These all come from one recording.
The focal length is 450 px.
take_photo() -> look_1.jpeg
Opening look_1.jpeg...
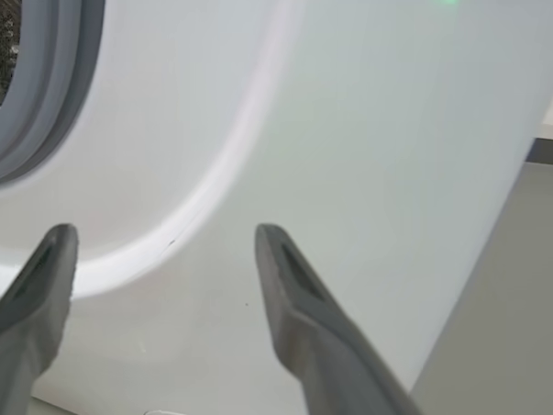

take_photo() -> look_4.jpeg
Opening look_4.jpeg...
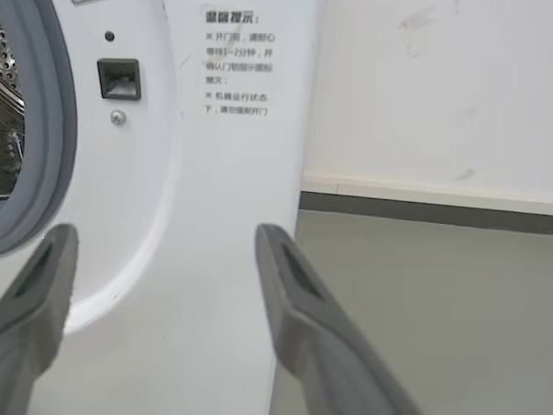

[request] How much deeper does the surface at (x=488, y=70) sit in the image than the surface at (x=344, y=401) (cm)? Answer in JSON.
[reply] {"estimate_cm": 72.9}
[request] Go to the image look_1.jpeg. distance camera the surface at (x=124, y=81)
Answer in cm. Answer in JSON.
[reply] {"estimate_cm": 17.5}
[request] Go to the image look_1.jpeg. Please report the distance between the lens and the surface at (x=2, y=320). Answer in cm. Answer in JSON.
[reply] {"estimate_cm": 7.2}
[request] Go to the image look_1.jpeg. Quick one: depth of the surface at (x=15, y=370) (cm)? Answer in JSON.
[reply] {"estimate_cm": 6.7}
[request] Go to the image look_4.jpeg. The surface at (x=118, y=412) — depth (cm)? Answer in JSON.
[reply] {"estimate_cm": 40.2}
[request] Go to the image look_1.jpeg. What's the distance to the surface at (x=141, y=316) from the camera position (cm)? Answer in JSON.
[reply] {"estimate_cm": 25.4}
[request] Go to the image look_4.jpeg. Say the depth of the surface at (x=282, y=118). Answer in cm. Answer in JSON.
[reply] {"estimate_cm": 22.0}
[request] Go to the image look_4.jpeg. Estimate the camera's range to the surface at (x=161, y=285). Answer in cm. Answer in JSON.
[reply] {"estimate_cm": 29.3}
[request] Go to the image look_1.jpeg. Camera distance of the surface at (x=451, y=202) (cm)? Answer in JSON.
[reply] {"estimate_cm": 15.9}
